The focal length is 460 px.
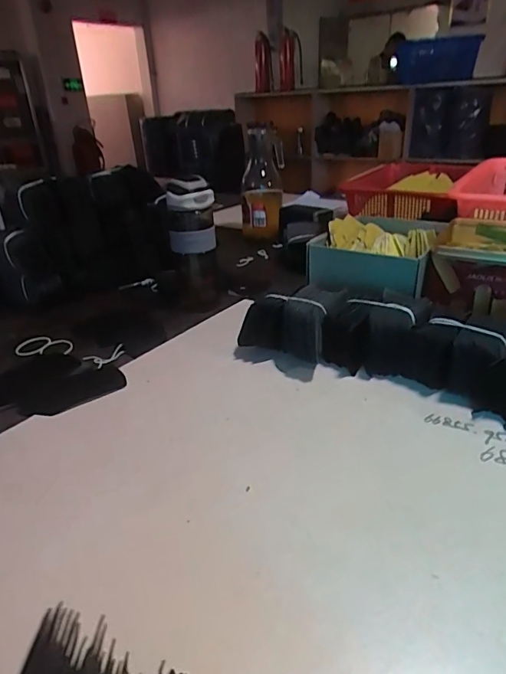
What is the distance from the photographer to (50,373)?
63.5cm

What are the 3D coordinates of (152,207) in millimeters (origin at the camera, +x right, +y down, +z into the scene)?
(-209, -271, 951)

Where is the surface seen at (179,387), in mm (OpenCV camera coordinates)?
(-94, 65, 587)

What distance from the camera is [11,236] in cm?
80.4

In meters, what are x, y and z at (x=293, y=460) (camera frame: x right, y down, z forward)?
(0.041, 0.125, 0.461)

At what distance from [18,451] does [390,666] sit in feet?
1.363

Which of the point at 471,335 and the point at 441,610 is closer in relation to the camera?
the point at 441,610

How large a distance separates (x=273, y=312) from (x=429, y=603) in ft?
1.252

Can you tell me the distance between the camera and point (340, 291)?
0.653 m

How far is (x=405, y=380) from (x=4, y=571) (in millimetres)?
464

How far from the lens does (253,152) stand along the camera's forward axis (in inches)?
42.61

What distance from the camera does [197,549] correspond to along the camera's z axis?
38.7 cm

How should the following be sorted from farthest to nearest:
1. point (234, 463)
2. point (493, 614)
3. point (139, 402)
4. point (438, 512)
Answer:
point (139, 402) → point (234, 463) → point (438, 512) → point (493, 614)

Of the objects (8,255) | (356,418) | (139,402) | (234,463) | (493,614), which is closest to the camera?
(493,614)

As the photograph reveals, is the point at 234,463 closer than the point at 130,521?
No

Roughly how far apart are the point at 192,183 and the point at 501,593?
0.635 meters

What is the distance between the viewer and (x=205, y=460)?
0.470 m

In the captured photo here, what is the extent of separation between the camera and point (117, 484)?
1.499ft

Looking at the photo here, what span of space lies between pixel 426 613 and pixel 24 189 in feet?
2.765

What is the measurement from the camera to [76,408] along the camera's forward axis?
561 millimetres

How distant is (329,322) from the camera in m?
0.590

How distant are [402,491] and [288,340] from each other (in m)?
0.263

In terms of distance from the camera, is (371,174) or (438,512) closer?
(438,512)
